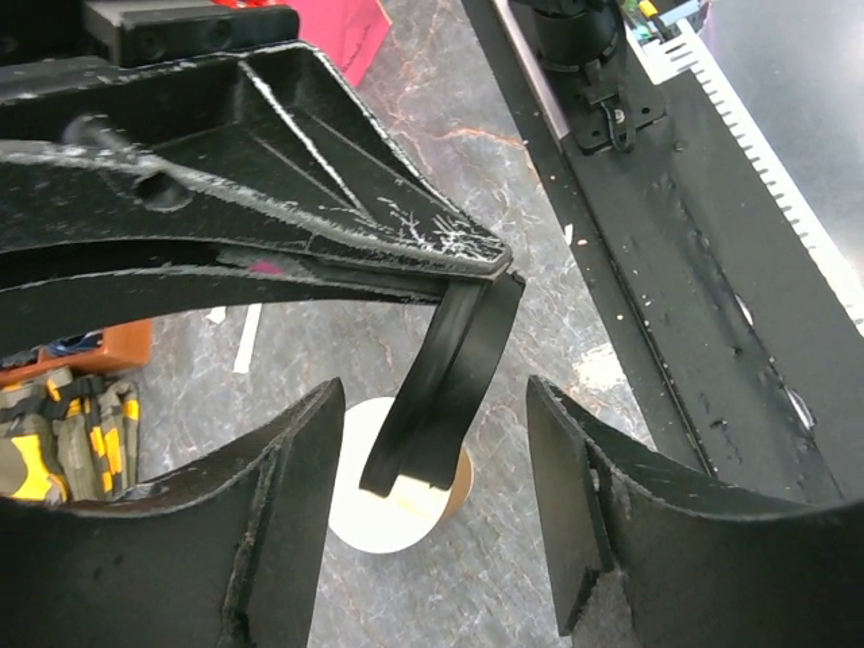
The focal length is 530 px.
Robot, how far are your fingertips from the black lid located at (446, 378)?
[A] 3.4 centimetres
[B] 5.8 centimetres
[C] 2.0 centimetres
C
